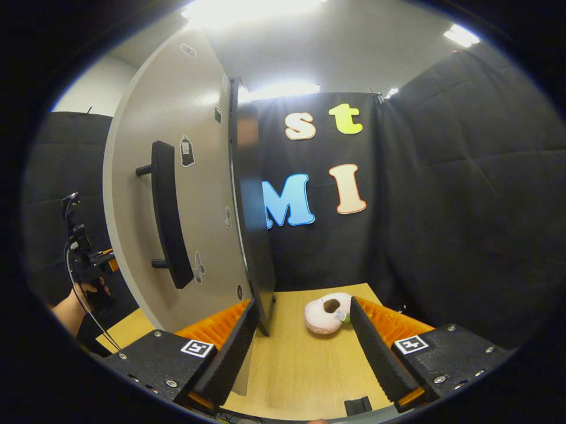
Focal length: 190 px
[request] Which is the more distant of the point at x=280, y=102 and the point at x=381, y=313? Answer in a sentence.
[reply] Comparing the point at x=381, y=313 and the point at x=280, y=102, the more distant object is the point at x=280, y=102.
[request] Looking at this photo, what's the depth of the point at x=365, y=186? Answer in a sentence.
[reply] The point at x=365, y=186 has a depth from the camera of 935 millimeters.
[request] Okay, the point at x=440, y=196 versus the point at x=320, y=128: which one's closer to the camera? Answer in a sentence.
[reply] Of the point at x=440, y=196 and the point at x=320, y=128, the camera is closer to the point at x=440, y=196.
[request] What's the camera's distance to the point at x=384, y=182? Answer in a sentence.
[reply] Looking through the camera, the point at x=384, y=182 is about 920 millimeters away.
